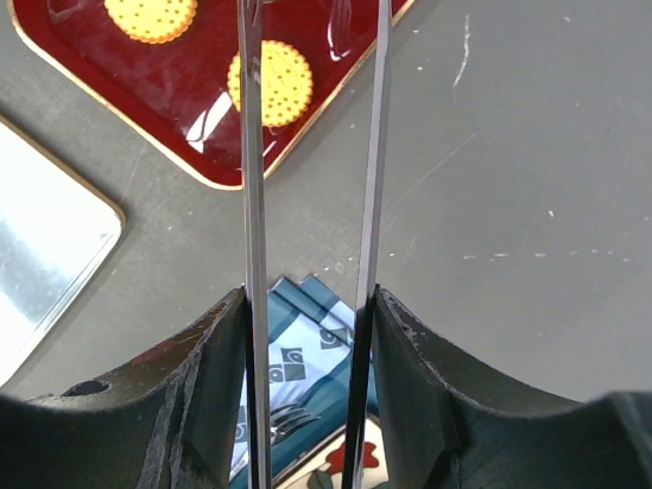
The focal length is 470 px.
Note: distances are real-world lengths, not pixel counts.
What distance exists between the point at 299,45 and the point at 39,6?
144 millimetres

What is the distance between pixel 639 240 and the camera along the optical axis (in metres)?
0.32

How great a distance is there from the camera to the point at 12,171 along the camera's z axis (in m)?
0.28

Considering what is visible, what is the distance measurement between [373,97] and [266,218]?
10.0 centimetres

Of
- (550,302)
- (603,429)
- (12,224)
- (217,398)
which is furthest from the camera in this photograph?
(550,302)

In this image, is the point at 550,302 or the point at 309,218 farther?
the point at 550,302

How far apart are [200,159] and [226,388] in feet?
0.65

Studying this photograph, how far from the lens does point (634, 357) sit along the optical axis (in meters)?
0.35

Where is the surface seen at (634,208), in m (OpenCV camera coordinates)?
(0.208, -0.024, 0.312)

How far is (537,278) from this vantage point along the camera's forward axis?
32.2 centimetres

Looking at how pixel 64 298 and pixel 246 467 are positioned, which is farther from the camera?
pixel 246 467

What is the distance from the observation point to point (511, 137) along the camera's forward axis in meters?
0.29

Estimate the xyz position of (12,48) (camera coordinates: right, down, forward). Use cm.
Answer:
(-17.9, -11.2, 25.9)

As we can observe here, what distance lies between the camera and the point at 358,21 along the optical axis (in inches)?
10.42

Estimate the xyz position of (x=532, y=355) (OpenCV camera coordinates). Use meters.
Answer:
(0.150, 0.081, 0.339)

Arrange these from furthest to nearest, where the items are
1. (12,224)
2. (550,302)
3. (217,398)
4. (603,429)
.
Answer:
(550,302) > (12,224) > (217,398) > (603,429)

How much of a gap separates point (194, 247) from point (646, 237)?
1.006 ft

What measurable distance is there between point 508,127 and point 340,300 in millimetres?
156

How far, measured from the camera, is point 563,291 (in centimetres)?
32.6

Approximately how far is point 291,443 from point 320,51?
0.870ft

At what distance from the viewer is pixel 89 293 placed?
0.995 ft

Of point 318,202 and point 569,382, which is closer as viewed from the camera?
point 318,202

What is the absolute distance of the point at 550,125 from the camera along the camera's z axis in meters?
0.29
